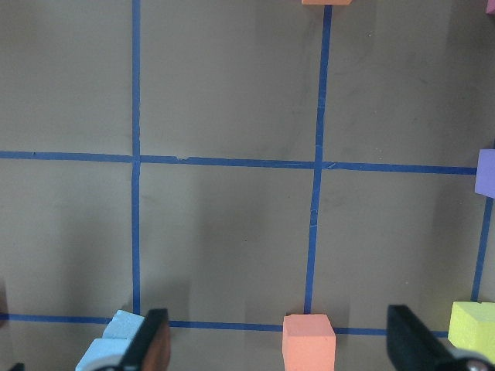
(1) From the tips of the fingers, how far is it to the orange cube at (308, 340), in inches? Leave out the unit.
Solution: 13.5
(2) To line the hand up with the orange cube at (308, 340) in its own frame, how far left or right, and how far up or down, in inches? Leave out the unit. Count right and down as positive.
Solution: (2.5, 6.9)
